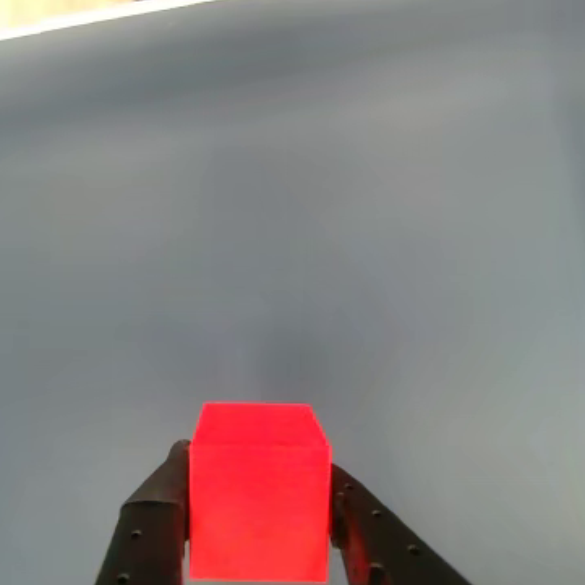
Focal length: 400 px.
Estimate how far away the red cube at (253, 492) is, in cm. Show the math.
True span ≈ 3.7 cm
Edges: (189, 491), (332, 494)
Span in pixels = sqrt((332 - 189)^2 + (494 - 491)^2) = 143 px
Distance from the camera = focal length * true span / span in pixels = 400 * 3.7 / 143 = 10.3 cm
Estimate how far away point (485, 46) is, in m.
0.194
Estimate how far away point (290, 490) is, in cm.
10.4
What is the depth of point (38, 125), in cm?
20.9
